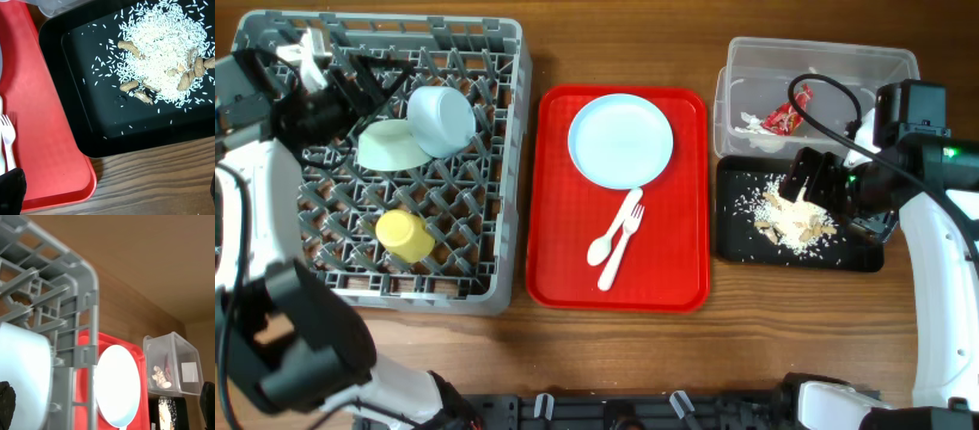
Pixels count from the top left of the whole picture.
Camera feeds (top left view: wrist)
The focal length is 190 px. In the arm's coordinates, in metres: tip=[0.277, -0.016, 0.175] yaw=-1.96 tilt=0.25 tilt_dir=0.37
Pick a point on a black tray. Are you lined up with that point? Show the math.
Black tray: pixel (107, 119)
Where the gripper would land: (141, 100)
Error right in the picture ≈ -0.050 m
Error up in the picture ≈ -0.031 m
Picture right, in the arm's axes = (cos(yaw), sin(yaw)) = (cos(-1.96), sin(-1.96)) = (-0.379, -0.925)
Picture up, in the arm's axes = (-sin(yaw), cos(yaw)) = (0.925, -0.379)
Move = error right * picture right + error up * picture up = -0.050 * (-0.379, -0.925) + (-0.031) * (0.925, -0.379) = (-0.010, 0.058) m
Goal = tip + move = (0.277, -0.016) + (-0.010, 0.058) = (0.267, 0.042) m
Distance to move = sqrt((-0.010)^2 + 0.058^2) = 0.059 m
Lined up (within 0.02 m)? 0.059 >= 0.02, so no
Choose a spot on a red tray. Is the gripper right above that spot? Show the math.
Red tray: pixel (48, 119)
Where the gripper would land: (141, 100)
Error right in the picture ≈ -0.146 m
Error up in the picture ≈ -0.038 m
Picture right, in the arm's axes = (cos(yaw), sin(yaw)) = (cos(-1.96), sin(-1.96)) = (-0.379, -0.925)
Picture up, in the arm's axes = (-sin(yaw), cos(yaw)) = (0.925, -0.379)
Move = error right * picture right + error up * picture up = -0.146 * (-0.379, -0.925) + (-0.038) * (0.925, -0.379) = (0.020, 0.149) m
Goal = tip + move = (0.277, -0.016) + (0.020, 0.149) = (0.297, 0.133) m
Distance to move = sqrt(0.020^2 + 0.149^2) = 0.150 m
Lined up (within 0.02 m)? 0.150 >= 0.02, so no
